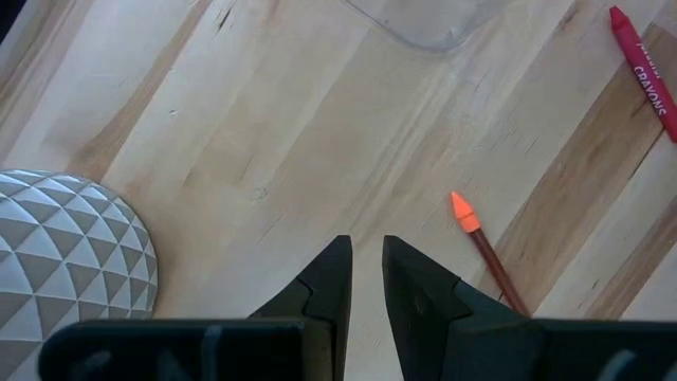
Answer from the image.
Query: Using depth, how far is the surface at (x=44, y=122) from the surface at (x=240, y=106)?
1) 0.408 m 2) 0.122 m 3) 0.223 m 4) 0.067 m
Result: 2)
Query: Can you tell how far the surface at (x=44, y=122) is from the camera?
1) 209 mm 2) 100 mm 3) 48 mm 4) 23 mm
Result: 1)
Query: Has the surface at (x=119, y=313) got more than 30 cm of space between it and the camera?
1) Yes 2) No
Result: 2)
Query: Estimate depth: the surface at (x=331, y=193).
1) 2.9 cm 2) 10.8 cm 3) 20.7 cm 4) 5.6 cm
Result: 3)
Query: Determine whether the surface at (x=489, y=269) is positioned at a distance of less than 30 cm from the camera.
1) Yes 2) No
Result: 1)
